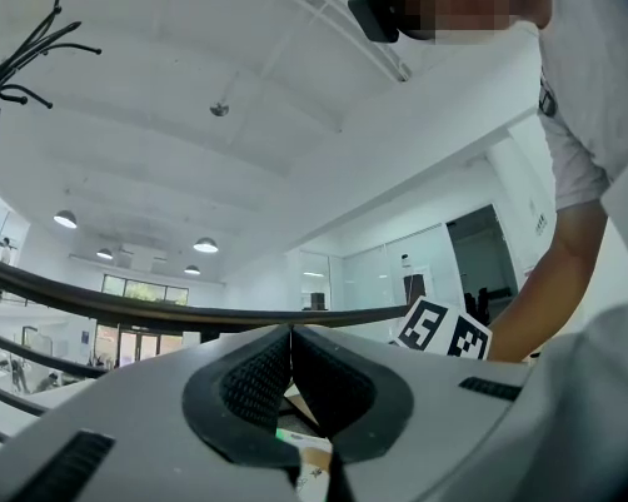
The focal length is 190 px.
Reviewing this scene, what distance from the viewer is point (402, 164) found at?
2.252 metres

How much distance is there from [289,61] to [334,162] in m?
1.773

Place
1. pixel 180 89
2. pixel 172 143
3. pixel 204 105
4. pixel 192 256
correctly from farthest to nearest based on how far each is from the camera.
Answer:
pixel 192 256 → pixel 172 143 → pixel 204 105 → pixel 180 89

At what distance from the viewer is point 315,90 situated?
2.409 metres

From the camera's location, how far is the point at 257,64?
6.115 ft

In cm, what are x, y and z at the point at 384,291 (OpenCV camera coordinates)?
(177.5, 101.0, 464.4)

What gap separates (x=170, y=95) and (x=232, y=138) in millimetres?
1358

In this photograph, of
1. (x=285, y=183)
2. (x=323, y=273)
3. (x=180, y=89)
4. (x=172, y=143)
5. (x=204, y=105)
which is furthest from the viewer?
(x=323, y=273)

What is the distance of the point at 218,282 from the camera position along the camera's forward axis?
7.859 metres

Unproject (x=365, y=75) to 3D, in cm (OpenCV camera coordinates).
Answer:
(86.4, -261.4, 217.1)

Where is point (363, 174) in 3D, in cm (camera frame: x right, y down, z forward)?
(76.9, -114.9, 272.3)

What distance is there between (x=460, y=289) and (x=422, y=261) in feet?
3.363

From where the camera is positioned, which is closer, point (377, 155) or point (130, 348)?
point (377, 155)

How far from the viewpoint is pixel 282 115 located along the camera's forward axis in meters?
2.781

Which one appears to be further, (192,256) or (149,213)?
(192,256)

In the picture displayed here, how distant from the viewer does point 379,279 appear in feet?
15.742

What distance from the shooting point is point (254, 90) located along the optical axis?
2.248 meters

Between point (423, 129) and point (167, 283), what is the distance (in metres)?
9.398

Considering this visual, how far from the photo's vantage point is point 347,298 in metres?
5.481

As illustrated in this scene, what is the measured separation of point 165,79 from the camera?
1660 mm

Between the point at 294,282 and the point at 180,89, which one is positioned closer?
the point at 180,89

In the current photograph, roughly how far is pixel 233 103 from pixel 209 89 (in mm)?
448

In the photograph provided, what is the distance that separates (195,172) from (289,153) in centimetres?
228.2
